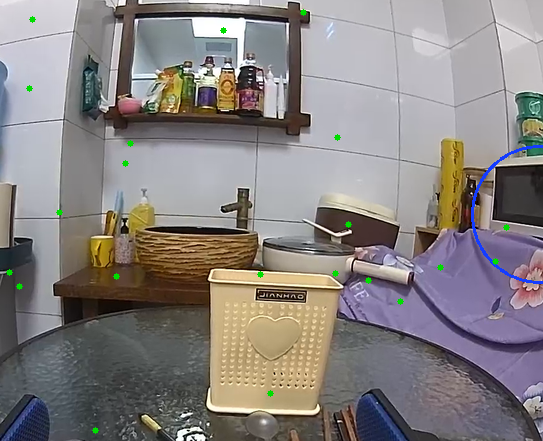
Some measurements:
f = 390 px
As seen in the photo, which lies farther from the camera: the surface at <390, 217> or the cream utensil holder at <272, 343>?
the surface at <390, 217>
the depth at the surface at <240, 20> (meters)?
roughly 1.44 meters
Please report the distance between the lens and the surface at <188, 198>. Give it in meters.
roughly 1.44 meters
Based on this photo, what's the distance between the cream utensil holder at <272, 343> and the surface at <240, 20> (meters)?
roughly 1.43 meters
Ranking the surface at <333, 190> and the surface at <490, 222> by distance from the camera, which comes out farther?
the surface at <333, 190>
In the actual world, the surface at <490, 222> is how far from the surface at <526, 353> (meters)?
roughly 0.59 meters
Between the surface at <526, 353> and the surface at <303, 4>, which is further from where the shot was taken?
the surface at <303, 4>
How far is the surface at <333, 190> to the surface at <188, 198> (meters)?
roughly 0.57 meters
